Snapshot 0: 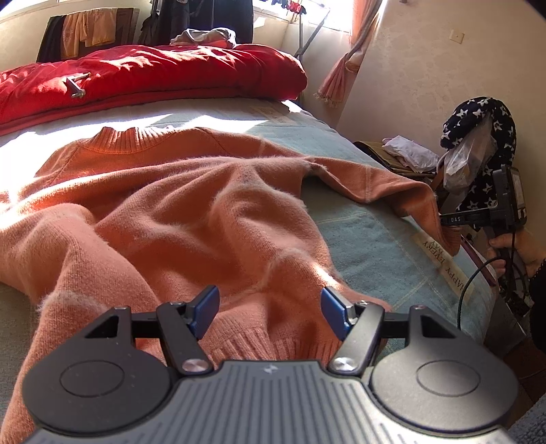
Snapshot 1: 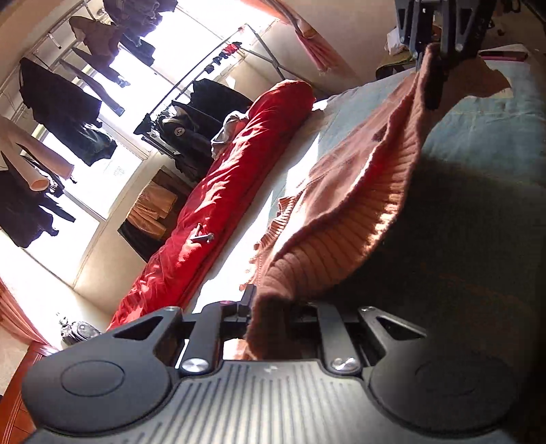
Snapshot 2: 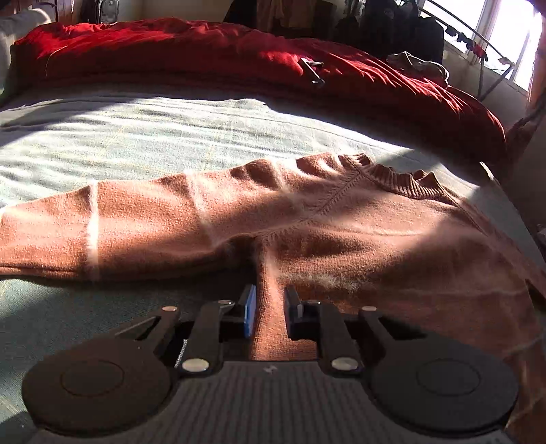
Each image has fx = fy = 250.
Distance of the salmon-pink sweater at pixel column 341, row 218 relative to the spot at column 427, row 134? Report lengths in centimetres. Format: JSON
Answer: {"value_cm": 55.8}
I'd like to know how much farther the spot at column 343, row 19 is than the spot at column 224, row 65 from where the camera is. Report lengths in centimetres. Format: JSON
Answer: {"value_cm": 72.7}
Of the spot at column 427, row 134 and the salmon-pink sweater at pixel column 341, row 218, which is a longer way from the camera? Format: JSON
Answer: {"value": "spot at column 427, row 134"}
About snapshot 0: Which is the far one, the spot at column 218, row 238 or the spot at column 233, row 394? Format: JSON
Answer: {"value": "spot at column 218, row 238"}
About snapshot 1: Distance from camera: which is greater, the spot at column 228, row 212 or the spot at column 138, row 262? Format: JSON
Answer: {"value": "spot at column 138, row 262"}
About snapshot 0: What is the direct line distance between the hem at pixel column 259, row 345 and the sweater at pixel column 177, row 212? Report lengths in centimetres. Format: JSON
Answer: {"value_cm": 15.6}
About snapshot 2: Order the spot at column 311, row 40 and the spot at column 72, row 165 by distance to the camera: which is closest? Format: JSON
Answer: {"value": "spot at column 72, row 165"}
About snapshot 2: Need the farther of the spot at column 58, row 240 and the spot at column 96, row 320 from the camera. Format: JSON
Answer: {"value": "spot at column 58, row 240"}
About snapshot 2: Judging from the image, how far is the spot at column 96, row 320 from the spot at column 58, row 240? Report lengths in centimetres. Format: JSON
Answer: {"value_cm": 8.9}
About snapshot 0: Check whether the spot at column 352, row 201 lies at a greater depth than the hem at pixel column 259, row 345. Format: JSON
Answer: {"value": true}
